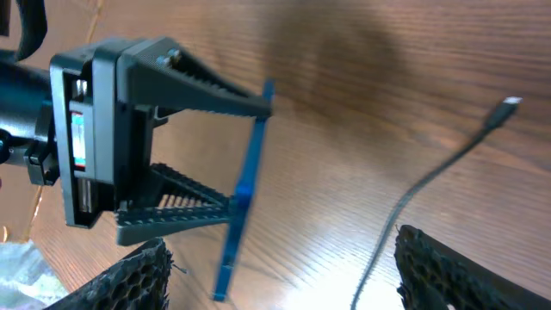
In three-dimensional space, how far apart are the spot at (379, 288) and the spot at (340, 208), in millimeters?
roughly 79 mm
Tell me if the spot at (379, 288) is farther away than the spot at (158, 235). True or false?
true
For the spot at (409, 114) and the spot at (25, 162), whose distance to the camera is larger?
the spot at (409, 114)
Let me know the depth of the spot at (340, 208). Report lengths in millimeters.
roughly 285 mm
